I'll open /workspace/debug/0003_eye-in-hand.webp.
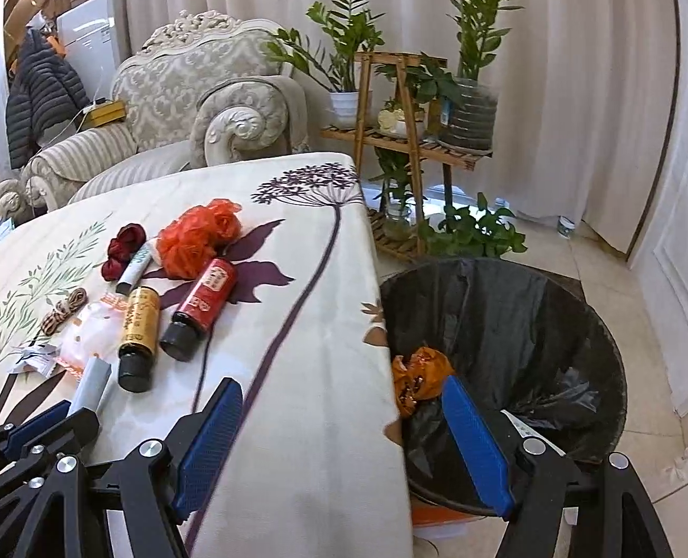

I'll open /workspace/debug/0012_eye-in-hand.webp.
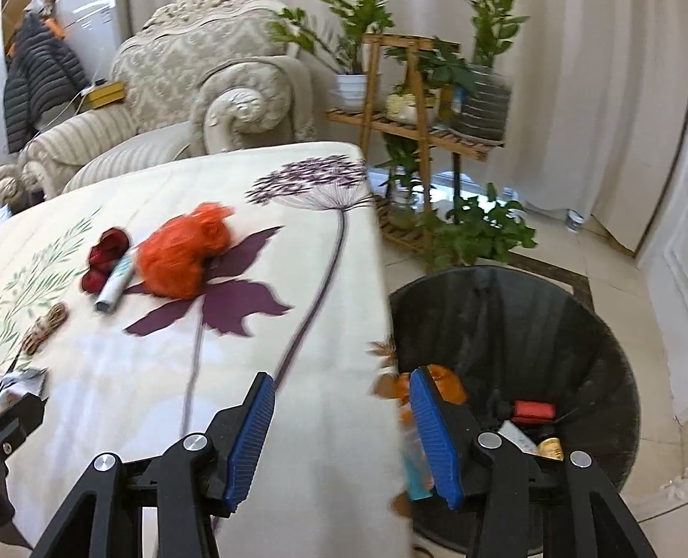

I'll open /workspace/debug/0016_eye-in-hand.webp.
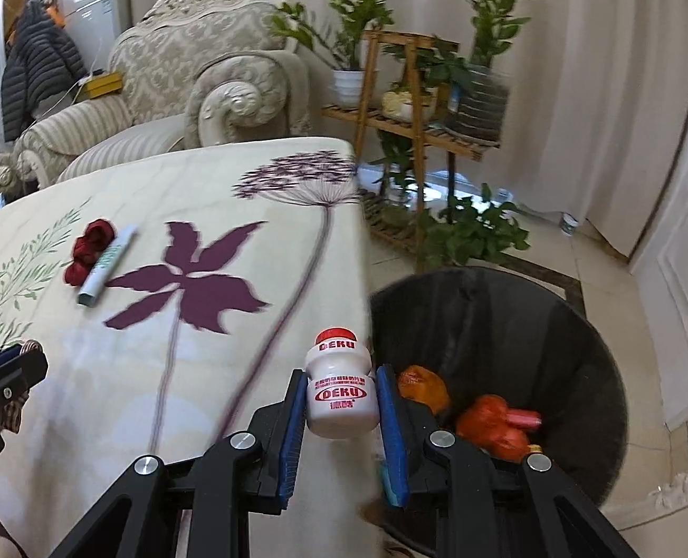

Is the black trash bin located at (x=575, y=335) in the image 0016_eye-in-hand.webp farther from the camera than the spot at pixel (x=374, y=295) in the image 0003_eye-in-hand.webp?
yep
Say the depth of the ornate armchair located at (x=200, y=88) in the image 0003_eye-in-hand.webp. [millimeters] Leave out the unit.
1290
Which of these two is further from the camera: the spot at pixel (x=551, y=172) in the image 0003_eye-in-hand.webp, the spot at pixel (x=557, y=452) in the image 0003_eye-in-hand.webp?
spot at pixel (x=551, y=172) in the image 0003_eye-in-hand.webp
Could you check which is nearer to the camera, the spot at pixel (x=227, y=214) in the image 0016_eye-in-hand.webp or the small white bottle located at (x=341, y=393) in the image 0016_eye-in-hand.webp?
small white bottle located at (x=341, y=393) in the image 0016_eye-in-hand.webp
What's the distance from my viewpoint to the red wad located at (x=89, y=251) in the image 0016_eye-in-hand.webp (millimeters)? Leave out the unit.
203
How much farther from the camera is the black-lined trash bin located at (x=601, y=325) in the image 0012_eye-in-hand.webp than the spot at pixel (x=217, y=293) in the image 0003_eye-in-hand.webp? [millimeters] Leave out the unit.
54
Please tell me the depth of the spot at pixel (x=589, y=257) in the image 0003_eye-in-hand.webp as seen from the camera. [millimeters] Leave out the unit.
1271
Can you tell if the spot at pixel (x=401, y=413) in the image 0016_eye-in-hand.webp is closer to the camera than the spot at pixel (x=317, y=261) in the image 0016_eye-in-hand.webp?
yep
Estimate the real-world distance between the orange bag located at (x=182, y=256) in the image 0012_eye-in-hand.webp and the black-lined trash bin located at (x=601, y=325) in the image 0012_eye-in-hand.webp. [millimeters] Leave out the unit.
365
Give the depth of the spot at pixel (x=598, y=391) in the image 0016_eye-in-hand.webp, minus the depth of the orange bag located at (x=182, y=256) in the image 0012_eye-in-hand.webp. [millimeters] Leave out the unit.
45
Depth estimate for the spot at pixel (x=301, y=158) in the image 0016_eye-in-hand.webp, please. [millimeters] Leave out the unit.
331
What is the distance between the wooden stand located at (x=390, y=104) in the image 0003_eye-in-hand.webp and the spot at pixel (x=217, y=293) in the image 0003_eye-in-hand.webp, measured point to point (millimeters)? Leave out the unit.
985
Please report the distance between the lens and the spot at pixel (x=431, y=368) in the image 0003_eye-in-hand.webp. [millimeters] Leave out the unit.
291
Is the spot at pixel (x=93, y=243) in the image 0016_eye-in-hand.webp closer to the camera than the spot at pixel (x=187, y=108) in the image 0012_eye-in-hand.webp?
yep
